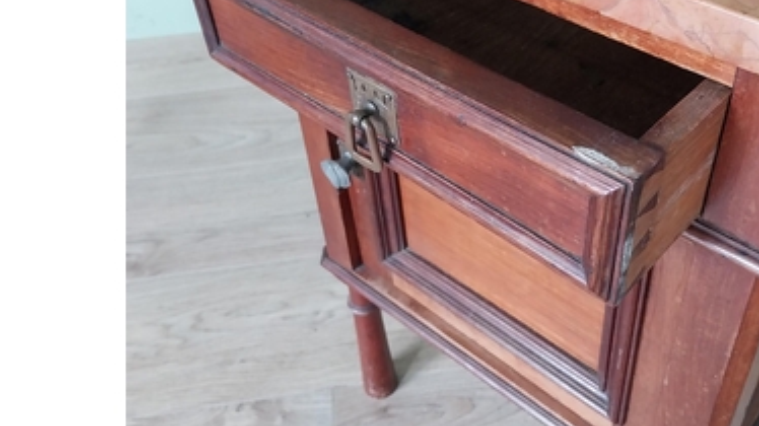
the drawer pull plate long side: 59 millimeters
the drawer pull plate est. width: 31 millimeters
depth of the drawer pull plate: 749 millimeters
